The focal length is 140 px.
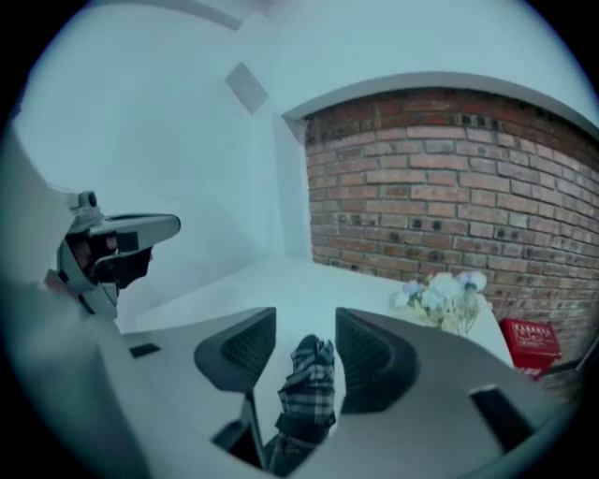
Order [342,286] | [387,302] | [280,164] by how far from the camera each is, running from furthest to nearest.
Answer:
[280,164]
[342,286]
[387,302]

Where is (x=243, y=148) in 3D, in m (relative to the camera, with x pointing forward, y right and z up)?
(0.579, -0.283, 0.433)

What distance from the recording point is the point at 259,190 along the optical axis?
648 mm

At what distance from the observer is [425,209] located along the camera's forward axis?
0.438 metres

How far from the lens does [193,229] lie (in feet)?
1.500

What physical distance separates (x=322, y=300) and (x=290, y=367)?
0.183 meters

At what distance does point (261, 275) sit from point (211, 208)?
34.1 cm

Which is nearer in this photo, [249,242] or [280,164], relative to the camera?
[280,164]

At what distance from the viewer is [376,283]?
1.269 feet

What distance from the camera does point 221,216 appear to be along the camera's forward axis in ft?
1.789

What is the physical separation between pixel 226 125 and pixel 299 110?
13.29 inches

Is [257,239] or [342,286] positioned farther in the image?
[257,239]

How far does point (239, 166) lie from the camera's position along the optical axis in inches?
22.70

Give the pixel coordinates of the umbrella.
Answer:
(306, 384)

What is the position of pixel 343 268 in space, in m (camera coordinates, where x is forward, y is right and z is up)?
(0.719, 0.211, -0.155)

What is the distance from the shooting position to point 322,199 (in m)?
0.698

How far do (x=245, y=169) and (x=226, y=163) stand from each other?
102 millimetres

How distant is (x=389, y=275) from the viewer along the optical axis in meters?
0.580
